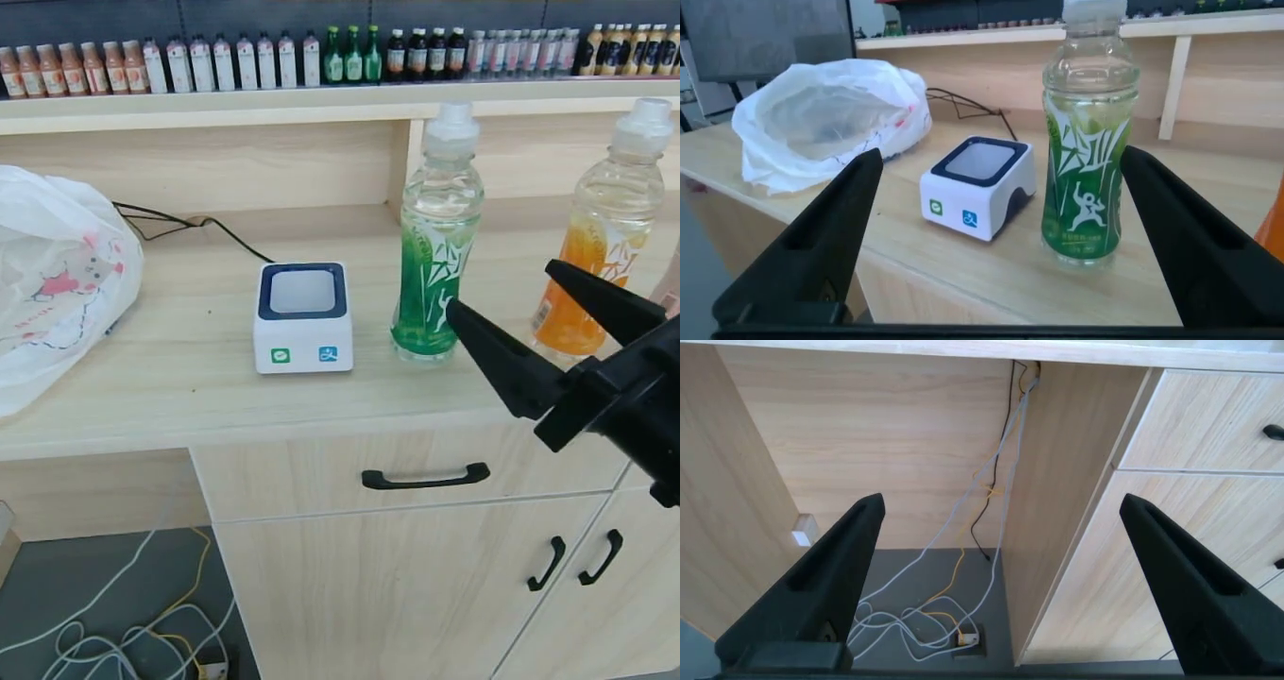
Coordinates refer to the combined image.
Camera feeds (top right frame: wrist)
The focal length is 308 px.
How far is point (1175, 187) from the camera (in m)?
0.095
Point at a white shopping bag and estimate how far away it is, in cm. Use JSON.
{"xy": [826, 117], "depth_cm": 66.6}
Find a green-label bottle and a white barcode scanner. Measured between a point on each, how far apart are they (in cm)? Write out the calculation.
Green-label bottle: at (1087, 141), depth ≈ 21.5 cm
White barcode scanner: at (978, 186), depth ≈ 31.4 cm
Offset in the image plane ≈ 8.6 cm
Depth offset = 31.4 - 21.5 = 9.9 cm
Straight-line distance = √(offset in the image plane² + depth offset²) = √(8.6² + 9.9²) = 13.1 cm
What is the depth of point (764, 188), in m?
0.506
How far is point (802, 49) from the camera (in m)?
0.811
